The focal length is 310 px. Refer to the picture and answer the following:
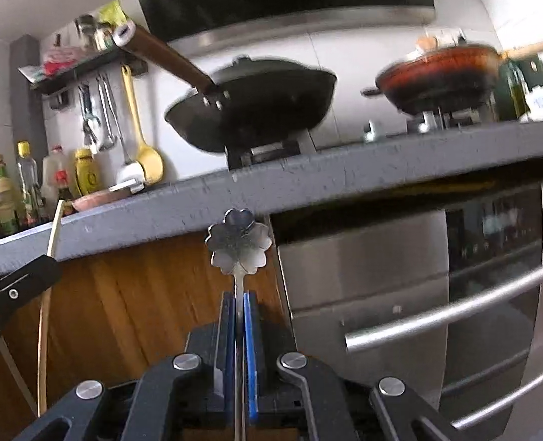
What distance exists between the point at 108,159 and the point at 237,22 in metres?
0.560

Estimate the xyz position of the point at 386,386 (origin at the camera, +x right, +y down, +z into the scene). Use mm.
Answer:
(30, 41, 66)

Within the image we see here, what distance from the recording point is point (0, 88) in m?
0.672

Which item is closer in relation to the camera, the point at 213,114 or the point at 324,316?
the point at 324,316

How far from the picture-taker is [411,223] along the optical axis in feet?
1.045

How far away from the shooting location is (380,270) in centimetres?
32.5

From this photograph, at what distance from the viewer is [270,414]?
6.3 cm

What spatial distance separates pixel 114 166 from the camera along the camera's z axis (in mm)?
842

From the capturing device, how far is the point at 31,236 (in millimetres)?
288

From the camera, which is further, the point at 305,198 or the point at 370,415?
the point at 305,198

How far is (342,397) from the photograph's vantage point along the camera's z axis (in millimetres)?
63

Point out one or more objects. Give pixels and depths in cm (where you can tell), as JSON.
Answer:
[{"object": "steel oven", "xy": [466, 289], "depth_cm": 33.0}, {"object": "chopstick", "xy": [55, 224]}]

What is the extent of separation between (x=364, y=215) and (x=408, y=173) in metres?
0.091

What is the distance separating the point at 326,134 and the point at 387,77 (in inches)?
11.96

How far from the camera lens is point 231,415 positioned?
64 millimetres

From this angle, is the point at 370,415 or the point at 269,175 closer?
the point at 370,415

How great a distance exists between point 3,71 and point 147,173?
0.710 m

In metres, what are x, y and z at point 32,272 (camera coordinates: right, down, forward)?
(-0.127, 0.028, 0.128)
